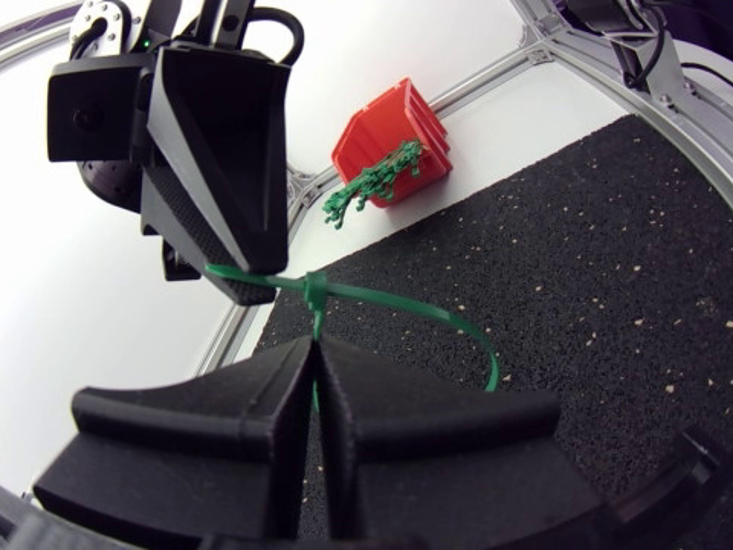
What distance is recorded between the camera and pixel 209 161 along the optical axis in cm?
8.4

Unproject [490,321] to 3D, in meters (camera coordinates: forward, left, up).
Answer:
(0.267, -0.102, -0.038)

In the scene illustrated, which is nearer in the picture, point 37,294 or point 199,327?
point 37,294

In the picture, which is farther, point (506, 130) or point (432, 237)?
point (506, 130)

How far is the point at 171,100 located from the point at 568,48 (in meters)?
0.62

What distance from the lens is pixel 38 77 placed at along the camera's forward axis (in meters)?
0.36

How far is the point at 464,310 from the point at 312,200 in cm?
64.8

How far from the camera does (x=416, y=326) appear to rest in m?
0.32

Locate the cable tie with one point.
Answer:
(408, 298)

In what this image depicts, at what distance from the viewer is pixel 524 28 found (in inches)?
20.26

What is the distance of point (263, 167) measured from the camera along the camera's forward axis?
0.10 meters

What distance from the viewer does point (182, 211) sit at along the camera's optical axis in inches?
3.85

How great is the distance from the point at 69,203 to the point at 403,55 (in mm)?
714

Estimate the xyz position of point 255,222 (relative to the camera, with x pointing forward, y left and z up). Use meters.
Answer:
(0.089, 0.030, 0.014)

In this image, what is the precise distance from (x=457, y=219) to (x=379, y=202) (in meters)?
0.18

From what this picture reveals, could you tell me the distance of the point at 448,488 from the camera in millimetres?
34

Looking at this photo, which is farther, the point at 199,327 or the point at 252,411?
the point at 199,327

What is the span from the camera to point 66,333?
14.25 inches
